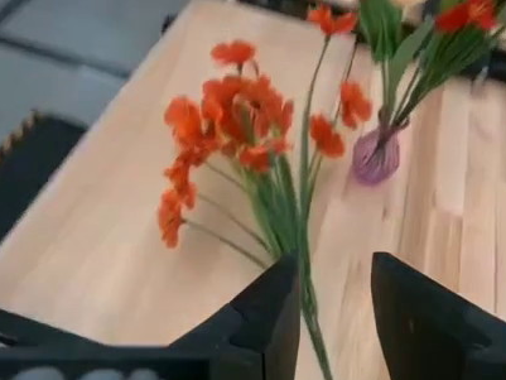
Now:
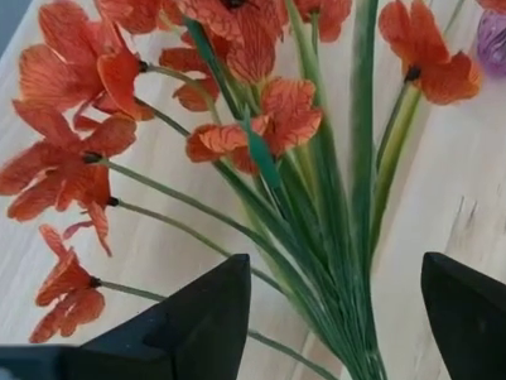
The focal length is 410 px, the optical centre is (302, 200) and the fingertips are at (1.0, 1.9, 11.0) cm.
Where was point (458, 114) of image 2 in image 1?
[345, 206]
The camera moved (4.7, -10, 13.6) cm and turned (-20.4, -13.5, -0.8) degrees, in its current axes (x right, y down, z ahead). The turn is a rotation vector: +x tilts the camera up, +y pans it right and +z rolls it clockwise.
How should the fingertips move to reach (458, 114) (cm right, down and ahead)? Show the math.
Match in image 1: (345, 206)
Lens distortion: small
Corrected for the turn = (345, 206) rotated by (20.4, 13.5, 0.8) degrees = (455, 51)
Parallax in y = 51 - 114 = -63 px
Pixels from centre = 51 - 200 = -149 px
Depth = (focal length * move down - pixels from centre * move ahead) / parallax = (410 * (-10) - (-149) * 13.6) / (-63) = (-4100 - (-2026.4)) / (-63) = -2073.6 / (-63) = 32.9 cm
Right of the camera = (x - centre x) * depth / focal length = (458 - 302) * 32.9 / 410 = 12.5 cm
Down from the camera = (y - centre y) * depth / focal length = (114 - 200) * 32.9 / 410 = -6.9 cm
From the fingertips = (right, down, depth) - fingertips = (12.5, -6.9, 32.9) - (1.0, 1.9, 11.0) = (11.5, -8.8, 21.9) cm
Would closing now pinch that exact spot? no
